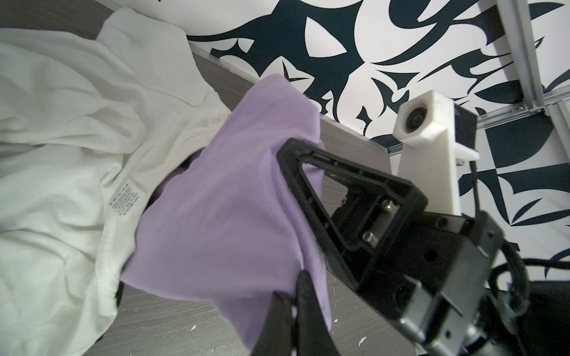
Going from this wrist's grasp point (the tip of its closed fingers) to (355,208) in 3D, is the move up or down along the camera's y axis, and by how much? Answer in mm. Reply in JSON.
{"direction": "up", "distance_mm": 28}

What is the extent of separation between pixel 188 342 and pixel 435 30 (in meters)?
0.67

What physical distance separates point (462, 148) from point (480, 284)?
3.31 inches

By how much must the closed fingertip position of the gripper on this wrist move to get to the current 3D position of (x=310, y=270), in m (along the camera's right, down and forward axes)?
(0.010, -0.003, 0.008)

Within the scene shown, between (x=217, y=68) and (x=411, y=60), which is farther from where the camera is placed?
(x=411, y=60)

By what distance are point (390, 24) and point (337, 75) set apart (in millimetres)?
144

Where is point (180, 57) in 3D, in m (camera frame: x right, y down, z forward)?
(-0.198, -0.186, 0.352)

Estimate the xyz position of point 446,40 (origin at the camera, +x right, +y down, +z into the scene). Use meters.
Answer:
(0.323, -0.255, 0.416)

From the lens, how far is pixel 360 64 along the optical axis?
475mm

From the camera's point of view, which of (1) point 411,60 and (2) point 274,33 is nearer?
(2) point 274,33

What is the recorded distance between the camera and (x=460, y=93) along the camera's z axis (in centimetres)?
56.2

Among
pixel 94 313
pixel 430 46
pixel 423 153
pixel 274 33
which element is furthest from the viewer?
pixel 430 46

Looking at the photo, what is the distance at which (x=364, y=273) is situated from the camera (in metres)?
0.10

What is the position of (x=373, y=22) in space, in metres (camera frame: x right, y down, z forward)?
(0.157, -0.267, 0.386)

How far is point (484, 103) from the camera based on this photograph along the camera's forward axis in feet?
1.98

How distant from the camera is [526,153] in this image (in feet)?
1.89

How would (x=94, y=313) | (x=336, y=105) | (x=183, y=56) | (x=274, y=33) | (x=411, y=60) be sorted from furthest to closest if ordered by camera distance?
(x=336, y=105)
(x=411, y=60)
(x=274, y=33)
(x=183, y=56)
(x=94, y=313)

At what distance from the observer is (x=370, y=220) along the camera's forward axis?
4.69 inches

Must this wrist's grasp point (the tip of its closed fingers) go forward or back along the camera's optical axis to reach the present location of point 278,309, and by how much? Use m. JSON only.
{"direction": "back", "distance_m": 0.026}

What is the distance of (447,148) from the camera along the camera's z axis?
13.3 centimetres

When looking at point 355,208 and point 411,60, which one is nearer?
point 355,208

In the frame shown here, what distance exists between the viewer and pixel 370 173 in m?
0.12

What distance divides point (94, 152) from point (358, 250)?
29.5 centimetres

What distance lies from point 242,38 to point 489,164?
805 millimetres

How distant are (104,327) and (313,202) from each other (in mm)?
289

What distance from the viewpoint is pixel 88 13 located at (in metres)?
0.30

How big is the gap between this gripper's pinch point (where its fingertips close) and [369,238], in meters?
0.05
